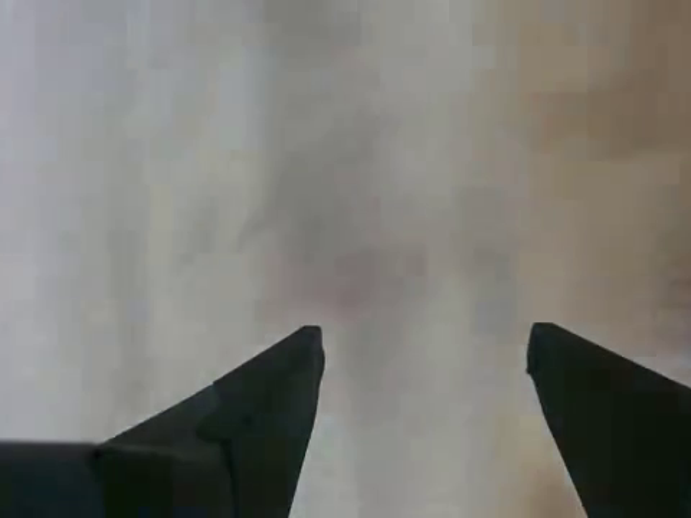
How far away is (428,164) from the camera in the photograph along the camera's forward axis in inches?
9.13

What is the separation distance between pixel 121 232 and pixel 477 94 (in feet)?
0.60

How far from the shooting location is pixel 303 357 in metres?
0.09

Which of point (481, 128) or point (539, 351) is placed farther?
point (481, 128)

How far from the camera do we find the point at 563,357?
87mm

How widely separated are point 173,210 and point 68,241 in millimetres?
49

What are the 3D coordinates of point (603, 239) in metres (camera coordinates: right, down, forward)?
(0.139, -0.010, 0.240)

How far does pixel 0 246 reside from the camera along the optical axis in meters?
0.22

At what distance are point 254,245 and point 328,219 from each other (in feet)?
0.12

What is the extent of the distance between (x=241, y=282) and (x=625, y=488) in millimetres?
188

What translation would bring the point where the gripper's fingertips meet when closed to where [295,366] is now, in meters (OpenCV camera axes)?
(-0.027, 0.000, -0.026)

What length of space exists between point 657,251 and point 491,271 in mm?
96

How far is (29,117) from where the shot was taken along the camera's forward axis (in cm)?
21.7

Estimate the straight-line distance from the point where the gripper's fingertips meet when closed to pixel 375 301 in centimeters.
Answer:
12.7

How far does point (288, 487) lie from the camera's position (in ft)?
0.27

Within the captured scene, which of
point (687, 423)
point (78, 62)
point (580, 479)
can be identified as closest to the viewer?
point (687, 423)

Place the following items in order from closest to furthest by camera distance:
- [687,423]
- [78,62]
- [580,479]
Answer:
[687,423]
[580,479]
[78,62]

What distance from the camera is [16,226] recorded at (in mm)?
221

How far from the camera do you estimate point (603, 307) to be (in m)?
0.24

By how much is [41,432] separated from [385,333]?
6.65 inches

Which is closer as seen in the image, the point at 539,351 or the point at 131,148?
the point at 539,351

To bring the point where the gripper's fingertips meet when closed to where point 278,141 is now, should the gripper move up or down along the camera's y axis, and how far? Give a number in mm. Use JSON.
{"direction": "up", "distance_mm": 75}

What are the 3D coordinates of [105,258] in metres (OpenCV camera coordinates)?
(-0.111, 0.000, 0.225)

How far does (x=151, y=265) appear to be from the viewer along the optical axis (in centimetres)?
22.7

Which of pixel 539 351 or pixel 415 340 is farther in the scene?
pixel 415 340

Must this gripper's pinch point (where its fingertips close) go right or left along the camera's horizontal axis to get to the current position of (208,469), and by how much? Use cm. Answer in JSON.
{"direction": "left", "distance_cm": 3.4}

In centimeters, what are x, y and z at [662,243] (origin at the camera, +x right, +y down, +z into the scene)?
(17.4, -0.8, 24.2)
